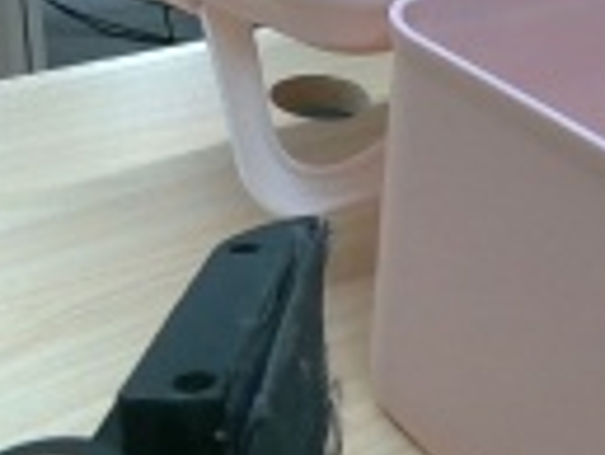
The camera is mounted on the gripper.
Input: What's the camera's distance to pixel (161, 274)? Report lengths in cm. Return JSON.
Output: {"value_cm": 37.8}
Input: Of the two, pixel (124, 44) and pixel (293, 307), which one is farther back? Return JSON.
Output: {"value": "pixel (124, 44)"}
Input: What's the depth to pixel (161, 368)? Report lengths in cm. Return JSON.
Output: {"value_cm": 8.0}
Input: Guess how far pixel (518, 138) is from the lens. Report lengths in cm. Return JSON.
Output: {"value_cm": 22.3}
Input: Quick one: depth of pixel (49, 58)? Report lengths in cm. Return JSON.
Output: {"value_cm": 194.1}
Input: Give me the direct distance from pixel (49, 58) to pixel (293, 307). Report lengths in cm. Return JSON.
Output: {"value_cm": 192.8}
